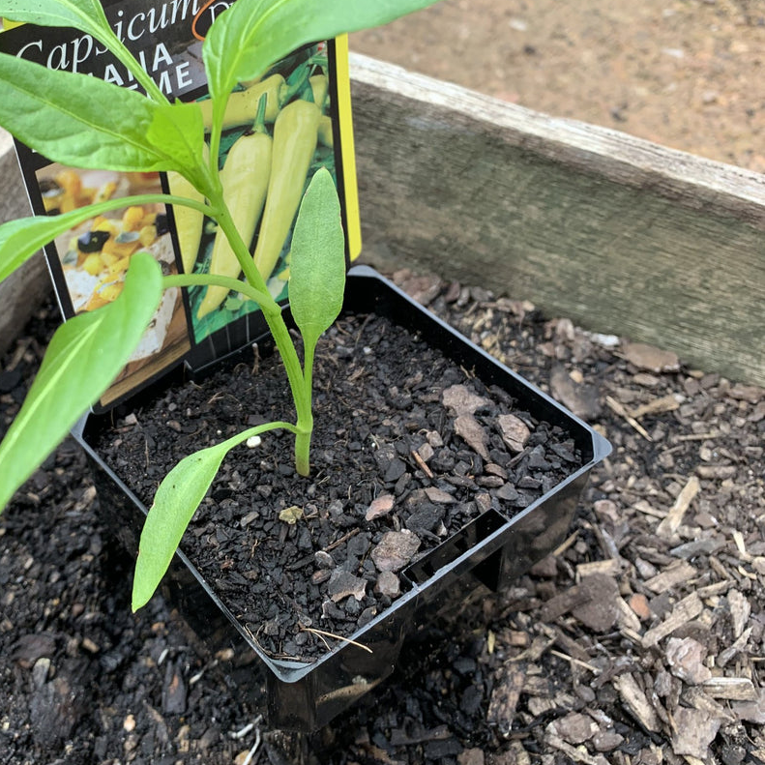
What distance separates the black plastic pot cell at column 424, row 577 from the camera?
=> Depth: 386 mm.
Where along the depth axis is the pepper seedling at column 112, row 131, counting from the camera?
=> It's 319 mm away.
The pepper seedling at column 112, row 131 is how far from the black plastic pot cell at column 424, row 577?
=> I'd say 148 mm.
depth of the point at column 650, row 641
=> Roughly 428 mm from the viewpoint.
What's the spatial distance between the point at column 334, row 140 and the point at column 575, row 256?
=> I get 110 mm.
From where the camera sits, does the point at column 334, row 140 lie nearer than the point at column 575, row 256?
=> Yes.
